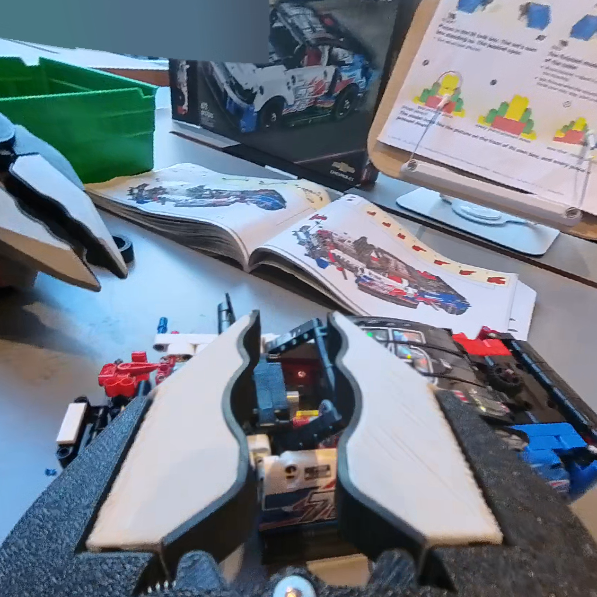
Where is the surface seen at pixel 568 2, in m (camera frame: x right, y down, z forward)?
(0.303, -0.324, 0.488)

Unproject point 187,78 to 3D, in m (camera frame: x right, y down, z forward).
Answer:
(-0.215, -0.409, 0.807)

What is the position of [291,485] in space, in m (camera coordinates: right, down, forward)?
(-0.003, 0.081, 0.153)

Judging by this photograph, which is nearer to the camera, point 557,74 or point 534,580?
point 534,580

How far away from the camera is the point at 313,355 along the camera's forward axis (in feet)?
0.672

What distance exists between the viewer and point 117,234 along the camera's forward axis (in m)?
0.385

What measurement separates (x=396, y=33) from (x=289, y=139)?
0.222m

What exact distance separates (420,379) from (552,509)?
0.134 feet

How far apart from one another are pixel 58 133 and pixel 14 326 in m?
0.259

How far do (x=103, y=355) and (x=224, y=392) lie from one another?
0.700ft

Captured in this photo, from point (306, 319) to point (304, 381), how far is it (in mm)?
142

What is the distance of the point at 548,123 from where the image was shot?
0.481 m

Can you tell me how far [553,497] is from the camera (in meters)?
0.066

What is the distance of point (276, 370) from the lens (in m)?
0.186

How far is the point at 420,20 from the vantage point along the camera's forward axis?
54.1 centimetres

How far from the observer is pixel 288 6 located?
2.091 ft

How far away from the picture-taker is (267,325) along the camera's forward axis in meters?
0.323

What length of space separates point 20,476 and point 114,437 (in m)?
0.163

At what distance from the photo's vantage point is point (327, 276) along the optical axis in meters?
0.357
